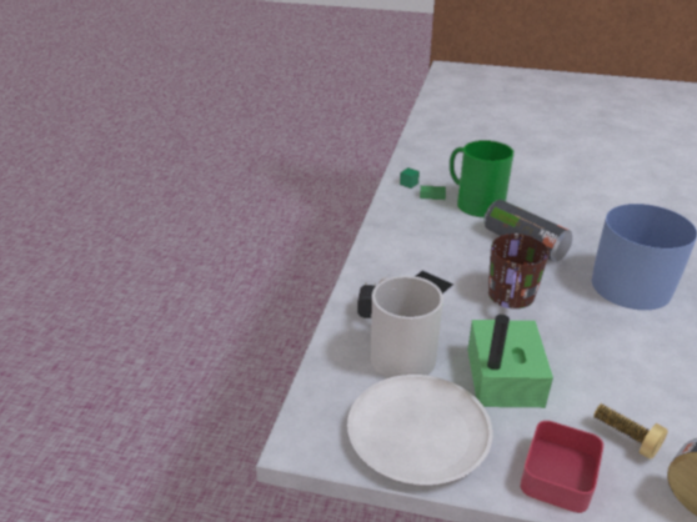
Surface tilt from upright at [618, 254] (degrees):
1 degree
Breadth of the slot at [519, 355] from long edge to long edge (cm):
1.5 cm
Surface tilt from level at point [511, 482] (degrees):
0 degrees
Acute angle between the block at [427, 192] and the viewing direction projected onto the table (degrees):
84 degrees
